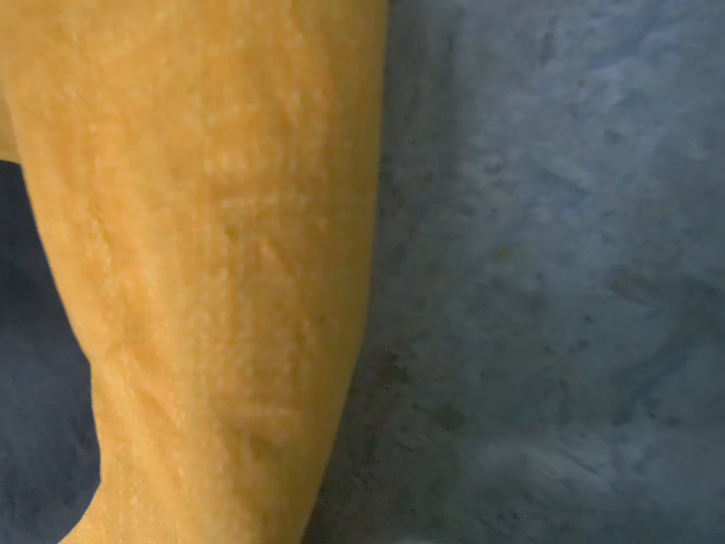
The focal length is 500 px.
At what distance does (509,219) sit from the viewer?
9.5 cm

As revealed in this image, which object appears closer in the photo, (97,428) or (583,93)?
(583,93)

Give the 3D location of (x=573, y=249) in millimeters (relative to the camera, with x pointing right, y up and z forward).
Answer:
(32, 3, 93)

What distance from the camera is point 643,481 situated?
0.095 m

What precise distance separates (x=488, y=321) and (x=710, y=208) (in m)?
0.033

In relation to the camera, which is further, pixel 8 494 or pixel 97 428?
pixel 8 494

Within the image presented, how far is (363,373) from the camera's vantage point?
10.6 centimetres

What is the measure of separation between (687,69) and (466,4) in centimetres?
3.2

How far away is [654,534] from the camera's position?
9.5 cm

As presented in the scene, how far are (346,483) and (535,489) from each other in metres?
0.036

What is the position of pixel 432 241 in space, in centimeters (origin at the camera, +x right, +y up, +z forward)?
(1.1, 0.5, 9.8)

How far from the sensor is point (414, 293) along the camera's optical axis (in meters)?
0.101

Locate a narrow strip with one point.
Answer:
(191,172)

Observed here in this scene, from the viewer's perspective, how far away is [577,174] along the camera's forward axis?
0.091 m

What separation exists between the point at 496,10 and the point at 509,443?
69 mm

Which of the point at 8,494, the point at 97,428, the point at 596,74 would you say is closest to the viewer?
the point at 596,74

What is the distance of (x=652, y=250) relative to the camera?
0.090m

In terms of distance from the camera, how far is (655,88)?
88 millimetres
